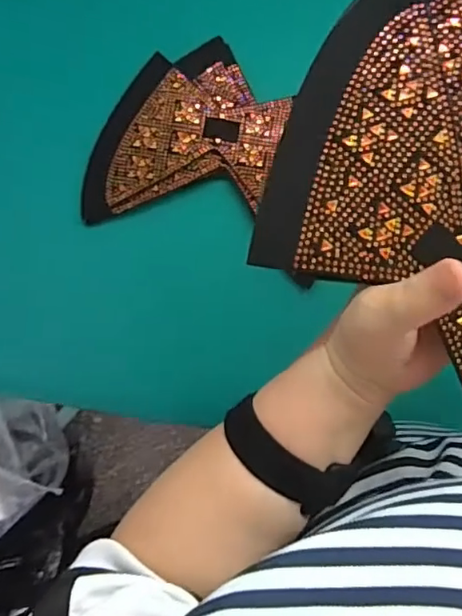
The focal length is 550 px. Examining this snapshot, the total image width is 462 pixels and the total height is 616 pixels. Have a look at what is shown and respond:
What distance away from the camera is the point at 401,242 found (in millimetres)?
242

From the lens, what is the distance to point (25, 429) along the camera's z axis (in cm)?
94.1

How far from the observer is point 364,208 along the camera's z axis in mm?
244

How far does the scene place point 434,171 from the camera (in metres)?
0.237

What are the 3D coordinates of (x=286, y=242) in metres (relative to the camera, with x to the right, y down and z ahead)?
(0.027, -0.031, 0.249)

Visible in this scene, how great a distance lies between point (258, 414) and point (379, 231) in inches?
4.77

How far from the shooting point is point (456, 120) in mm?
234

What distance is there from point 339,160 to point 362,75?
42 millimetres

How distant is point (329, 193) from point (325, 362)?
8.9 centimetres

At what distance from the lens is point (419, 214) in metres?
0.240

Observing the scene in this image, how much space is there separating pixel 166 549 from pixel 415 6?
0.991 ft

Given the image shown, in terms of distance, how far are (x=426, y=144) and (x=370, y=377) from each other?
0.114 metres

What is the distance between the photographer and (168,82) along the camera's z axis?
499mm

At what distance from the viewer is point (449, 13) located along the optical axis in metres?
0.235

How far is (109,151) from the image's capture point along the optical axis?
0.511 metres

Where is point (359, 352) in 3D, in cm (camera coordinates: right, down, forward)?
(6.2, 2.0, 25.6)

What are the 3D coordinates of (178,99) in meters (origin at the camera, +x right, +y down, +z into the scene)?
(-0.044, -0.192, 0.500)
